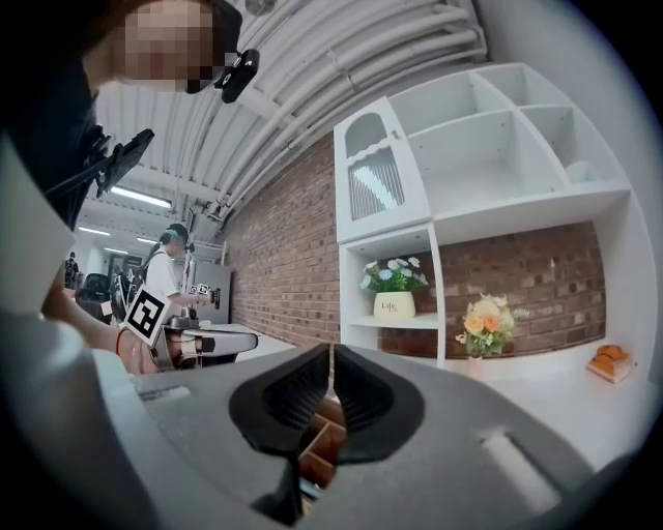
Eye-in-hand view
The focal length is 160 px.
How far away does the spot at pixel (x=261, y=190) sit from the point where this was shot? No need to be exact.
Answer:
It's 193 cm away.
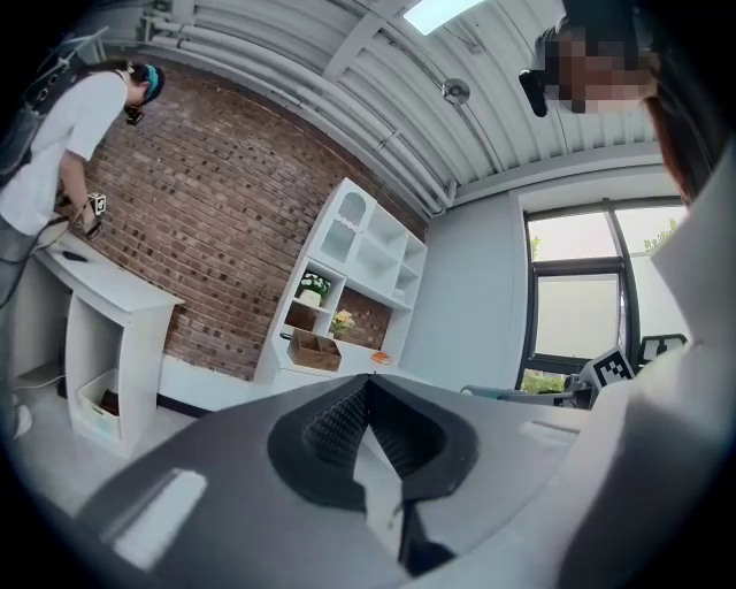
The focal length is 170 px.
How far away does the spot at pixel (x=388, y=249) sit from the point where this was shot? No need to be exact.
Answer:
It's 162 cm away.
